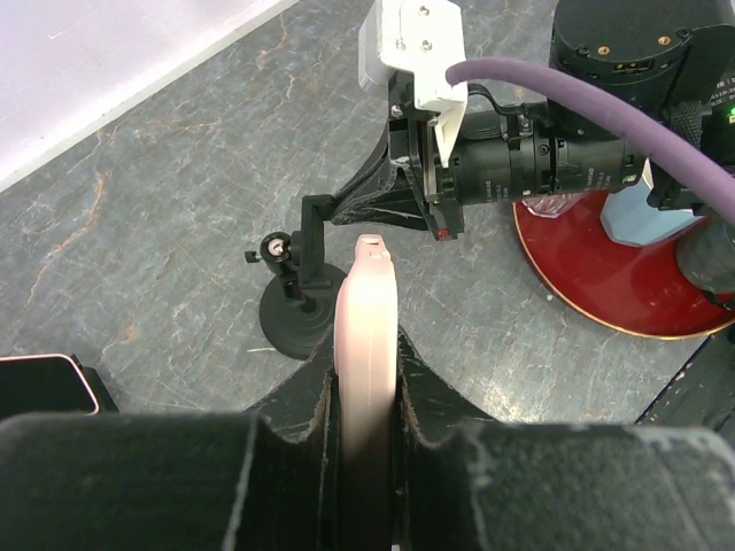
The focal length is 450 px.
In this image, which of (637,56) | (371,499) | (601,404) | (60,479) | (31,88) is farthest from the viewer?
(31,88)

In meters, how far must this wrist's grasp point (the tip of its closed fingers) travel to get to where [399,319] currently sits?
0.358

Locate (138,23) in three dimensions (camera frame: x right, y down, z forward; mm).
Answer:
(-297, -320, 561)

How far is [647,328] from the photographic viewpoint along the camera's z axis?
1.615 feet

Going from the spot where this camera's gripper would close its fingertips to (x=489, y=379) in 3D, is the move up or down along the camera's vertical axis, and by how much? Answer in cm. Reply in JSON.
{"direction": "down", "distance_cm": 9.1}

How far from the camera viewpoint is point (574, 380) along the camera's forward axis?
0.482 m

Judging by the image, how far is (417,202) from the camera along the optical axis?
287 millimetres

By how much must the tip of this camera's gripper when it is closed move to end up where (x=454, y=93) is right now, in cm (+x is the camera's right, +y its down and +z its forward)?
(3.8, -10.2, 5.4)

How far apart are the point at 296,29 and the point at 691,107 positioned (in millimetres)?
577

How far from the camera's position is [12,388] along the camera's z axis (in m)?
0.376

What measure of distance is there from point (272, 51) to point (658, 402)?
65.5 centimetres

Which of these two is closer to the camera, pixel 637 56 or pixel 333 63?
pixel 637 56

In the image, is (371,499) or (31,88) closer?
(371,499)

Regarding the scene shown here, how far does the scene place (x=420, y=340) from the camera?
19.56 inches

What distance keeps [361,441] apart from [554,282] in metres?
0.465

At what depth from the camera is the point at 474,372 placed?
48.5 centimetres

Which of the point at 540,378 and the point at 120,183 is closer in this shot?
the point at 540,378

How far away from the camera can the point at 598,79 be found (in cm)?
19.1

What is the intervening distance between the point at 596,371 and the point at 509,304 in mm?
116

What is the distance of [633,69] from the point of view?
184 millimetres

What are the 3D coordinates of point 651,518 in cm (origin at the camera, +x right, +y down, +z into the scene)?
(1.9, 1.6, 3.0)

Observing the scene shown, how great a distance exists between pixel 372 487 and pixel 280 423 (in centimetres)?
3.1

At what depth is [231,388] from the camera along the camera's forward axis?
480 mm

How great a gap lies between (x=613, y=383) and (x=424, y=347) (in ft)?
0.679

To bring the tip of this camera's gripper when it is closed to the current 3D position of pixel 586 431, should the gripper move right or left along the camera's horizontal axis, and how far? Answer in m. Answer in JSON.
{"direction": "right", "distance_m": 0.018}

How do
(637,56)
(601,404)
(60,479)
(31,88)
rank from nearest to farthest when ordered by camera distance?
(60,479), (637,56), (601,404), (31,88)

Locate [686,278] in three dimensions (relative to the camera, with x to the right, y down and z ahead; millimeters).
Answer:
(359, 2, 513)
